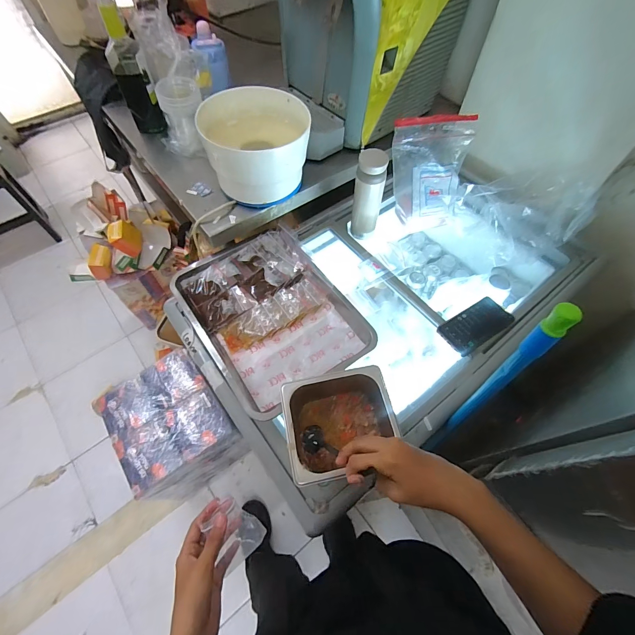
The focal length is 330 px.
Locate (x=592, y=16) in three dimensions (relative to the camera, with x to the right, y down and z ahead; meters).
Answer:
(0.552, -0.603, 0.661)

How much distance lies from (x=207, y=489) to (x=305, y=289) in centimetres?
103.7

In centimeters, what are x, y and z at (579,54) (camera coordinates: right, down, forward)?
(55.9, -56.0, 70.3)

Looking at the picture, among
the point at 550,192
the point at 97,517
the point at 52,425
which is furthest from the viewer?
the point at 52,425

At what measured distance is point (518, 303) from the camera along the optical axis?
0.841m

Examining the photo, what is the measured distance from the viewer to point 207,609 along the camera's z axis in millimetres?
339

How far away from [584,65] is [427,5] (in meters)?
0.362

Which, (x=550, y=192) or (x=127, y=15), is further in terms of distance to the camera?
(x=127, y=15)

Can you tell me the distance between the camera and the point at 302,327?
2.368 ft

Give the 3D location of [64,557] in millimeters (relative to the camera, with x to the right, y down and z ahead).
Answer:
(-935, 886, 1220)

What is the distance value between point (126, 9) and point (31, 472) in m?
1.832

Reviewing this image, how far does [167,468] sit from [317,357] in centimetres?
63.6

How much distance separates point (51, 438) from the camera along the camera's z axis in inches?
60.29

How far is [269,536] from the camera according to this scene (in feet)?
4.045

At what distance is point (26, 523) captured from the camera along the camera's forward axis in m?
1.269

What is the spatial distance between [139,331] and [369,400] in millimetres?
1473

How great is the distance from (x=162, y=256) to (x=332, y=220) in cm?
86.5

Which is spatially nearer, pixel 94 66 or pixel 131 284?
pixel 94 66

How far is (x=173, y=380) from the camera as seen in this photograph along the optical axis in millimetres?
1103

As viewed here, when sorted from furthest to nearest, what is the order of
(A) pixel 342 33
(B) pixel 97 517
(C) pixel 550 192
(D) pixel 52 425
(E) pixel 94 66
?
(D) pixel 52 425, (B) pixel 97 517, (E) pixel 94 66, (C) pixel 550 192, (A) pixel 342 33

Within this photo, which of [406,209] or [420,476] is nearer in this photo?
[420,476]

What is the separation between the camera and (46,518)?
1271mm

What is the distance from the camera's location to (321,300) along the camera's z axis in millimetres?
722
